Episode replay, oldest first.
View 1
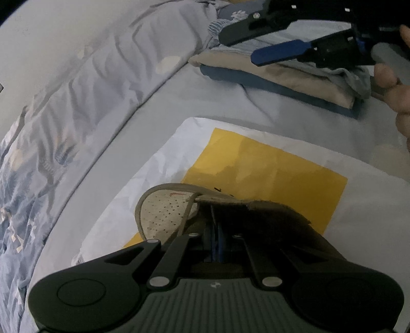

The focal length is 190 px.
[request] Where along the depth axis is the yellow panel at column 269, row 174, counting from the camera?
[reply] Depth: 21.5 cm.
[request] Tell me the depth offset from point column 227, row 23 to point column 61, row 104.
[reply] Point column 61, row 104 sits 18.3 cm further back.
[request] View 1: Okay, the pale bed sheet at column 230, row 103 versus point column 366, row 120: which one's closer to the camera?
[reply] Looks like point column 366, row 120.
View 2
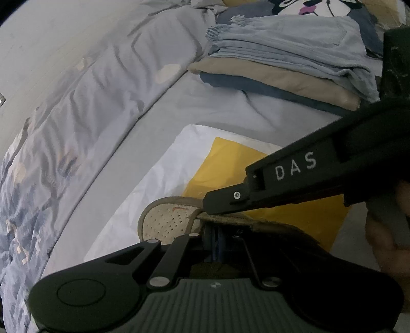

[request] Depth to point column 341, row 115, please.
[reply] It's roughly 23.7 cm from the lens.
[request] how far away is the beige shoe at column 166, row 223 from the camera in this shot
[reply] It's about 19.0 cm away.
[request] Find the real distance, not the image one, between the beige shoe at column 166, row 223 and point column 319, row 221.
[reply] About 15.3 cm.
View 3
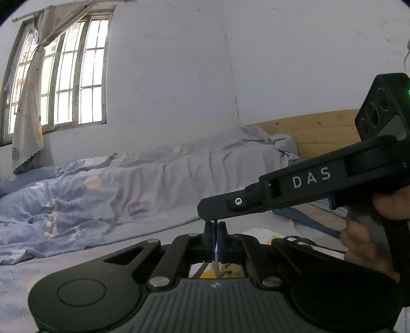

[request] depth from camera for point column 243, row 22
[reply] Around 136.3 cm.
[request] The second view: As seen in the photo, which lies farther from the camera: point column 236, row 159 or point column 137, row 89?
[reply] The more distant is point column 137, row 89.
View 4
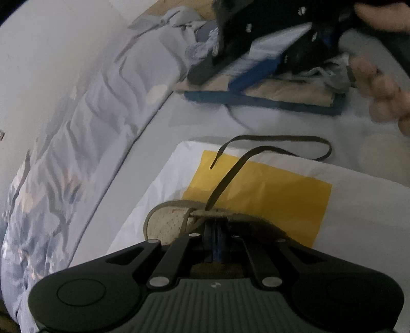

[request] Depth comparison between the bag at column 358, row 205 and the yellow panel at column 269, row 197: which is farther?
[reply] The yellow panel is more distant.
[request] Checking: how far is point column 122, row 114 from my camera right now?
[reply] That's 63.0 cm.
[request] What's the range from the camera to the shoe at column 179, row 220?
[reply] Close to 21.8 cm.
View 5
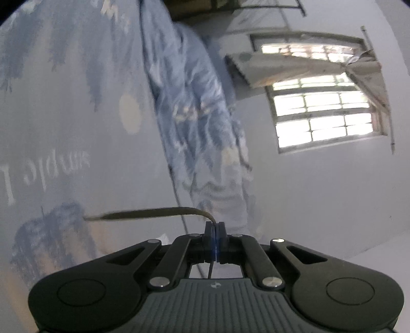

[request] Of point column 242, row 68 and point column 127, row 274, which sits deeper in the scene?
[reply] Point column 242, row 68, by depth.
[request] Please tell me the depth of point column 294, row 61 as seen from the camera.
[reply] 103.4 cm, roughly.
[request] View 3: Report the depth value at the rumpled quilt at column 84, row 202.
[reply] I'd estimate 64.2 cm.
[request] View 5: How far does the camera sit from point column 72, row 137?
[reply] Depth: 17.0 cm.
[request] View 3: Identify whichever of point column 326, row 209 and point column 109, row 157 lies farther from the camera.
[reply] Point column 109, row 157, it's more distant.
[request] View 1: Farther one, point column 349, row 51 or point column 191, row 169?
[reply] It's point column 191, row 169.
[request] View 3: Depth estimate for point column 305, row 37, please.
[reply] 96.0 cm.
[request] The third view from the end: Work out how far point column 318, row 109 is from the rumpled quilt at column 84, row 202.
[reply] It comes to 138.0 cm.
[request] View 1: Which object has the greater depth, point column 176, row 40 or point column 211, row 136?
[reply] Point column 176, row 40 is the more distant one.
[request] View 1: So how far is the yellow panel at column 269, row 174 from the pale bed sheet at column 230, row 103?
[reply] Around 19.5 cm, point to point.
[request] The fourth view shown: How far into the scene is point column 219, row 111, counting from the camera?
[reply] The depth is 38.6 cm.
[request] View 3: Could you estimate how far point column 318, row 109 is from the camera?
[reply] Estimated at 105.2 cm.
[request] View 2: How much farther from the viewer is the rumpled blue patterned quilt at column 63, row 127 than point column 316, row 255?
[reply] It's 43.5 cm deeper.
